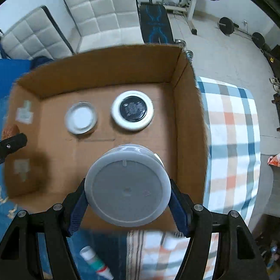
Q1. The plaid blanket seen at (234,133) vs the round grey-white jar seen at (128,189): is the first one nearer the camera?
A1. Nope

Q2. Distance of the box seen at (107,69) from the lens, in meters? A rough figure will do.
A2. Close to 0.20 meters.

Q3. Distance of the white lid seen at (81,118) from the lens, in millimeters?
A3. That's 230 millimeters.

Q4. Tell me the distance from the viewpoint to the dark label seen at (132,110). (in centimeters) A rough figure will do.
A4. Maybe 22 centimeters.

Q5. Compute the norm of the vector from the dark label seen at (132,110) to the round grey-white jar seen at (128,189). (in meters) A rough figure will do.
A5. My estimate is 0.16 meters.

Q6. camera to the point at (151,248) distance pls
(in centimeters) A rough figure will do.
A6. It's roughly 23 centimeters from the lens.

